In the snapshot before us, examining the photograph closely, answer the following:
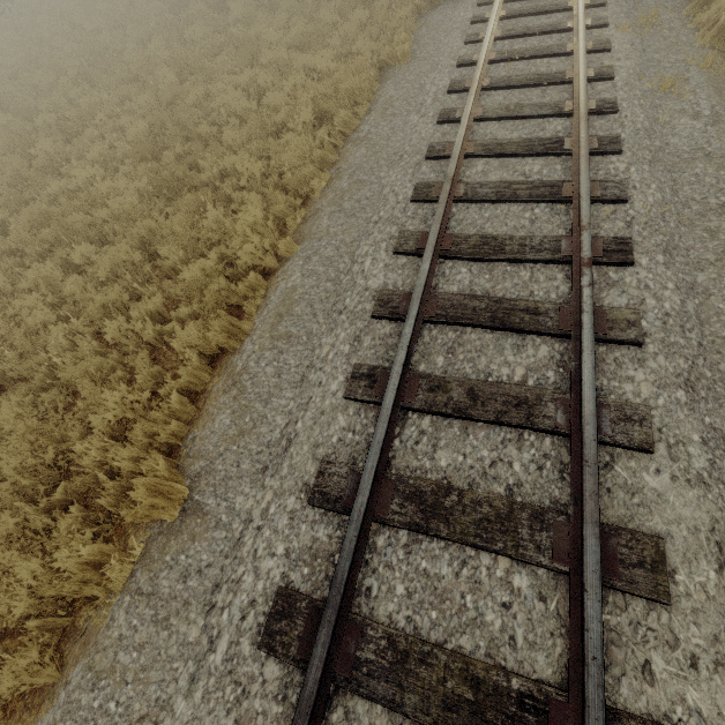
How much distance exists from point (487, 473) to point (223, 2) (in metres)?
19.1

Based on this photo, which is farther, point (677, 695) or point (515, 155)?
point (515, 155)

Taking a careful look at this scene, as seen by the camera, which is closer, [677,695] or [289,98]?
[677,695]

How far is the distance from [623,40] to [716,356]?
6288mm

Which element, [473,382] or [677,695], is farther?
[473,382]

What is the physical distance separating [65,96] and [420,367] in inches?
613

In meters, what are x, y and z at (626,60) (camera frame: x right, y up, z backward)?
(4.20, 4.80, -5.90)

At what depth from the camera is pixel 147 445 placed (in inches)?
165

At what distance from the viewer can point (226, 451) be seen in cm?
364

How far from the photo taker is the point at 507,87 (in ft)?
19.9

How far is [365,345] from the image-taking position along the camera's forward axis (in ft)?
12.6

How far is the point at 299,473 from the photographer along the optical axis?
3.23 meters

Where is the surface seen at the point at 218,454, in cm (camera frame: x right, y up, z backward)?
(-142, -91, -364)

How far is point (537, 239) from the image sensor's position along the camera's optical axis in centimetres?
410

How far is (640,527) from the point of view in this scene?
2.55 m

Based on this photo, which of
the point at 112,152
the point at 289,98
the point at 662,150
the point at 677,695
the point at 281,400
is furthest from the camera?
the point at 112,152

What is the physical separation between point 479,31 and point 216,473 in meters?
9.36

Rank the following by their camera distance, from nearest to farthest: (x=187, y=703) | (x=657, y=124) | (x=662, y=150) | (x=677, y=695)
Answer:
(x=677, y=695) → (x=187, y=703) → (x=662, y=150) → (x=657, y=124)

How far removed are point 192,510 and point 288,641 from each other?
146 centimetres

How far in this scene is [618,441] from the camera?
2.82 metres

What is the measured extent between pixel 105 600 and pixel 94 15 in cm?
2485

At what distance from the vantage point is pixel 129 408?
192 inches

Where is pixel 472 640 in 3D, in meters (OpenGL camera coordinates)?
(0.72, -1.81, -2.40)
